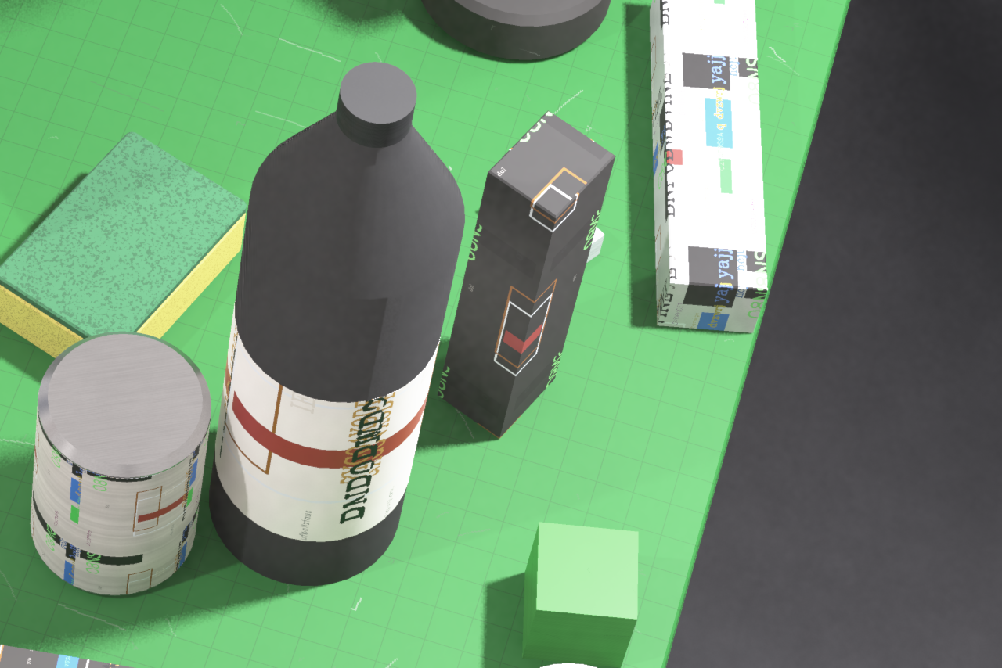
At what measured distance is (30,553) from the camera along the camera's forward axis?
1667 mm

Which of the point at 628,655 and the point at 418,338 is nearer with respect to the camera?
the point at 418,338

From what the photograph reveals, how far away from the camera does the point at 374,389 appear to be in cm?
154.6

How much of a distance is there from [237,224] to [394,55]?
0.153m

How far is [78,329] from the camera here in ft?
5.553

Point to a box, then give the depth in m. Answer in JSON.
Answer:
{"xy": [707, 165], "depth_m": 1.791}

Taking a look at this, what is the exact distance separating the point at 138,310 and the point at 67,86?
0.162 m

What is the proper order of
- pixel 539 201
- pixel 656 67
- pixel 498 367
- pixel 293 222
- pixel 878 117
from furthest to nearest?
pixel 878 117 → pixel 656 67 → pixel 498 367 → pixel 539 201 → pixel 293 222

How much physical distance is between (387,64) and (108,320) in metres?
0.295

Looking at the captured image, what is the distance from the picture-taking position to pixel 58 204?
1.774m

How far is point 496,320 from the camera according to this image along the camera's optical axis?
5.471 ft

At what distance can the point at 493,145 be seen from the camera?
5.997ft

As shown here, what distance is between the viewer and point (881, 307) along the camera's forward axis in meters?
2.848

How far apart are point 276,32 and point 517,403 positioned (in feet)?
0.824

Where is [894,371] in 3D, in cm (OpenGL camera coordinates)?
(29.7, -2.9, -281.6)

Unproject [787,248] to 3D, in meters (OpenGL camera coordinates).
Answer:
(0.221, 0.066, -2.866)

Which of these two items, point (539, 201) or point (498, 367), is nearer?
point (539, 201)

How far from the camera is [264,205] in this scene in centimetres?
149.3
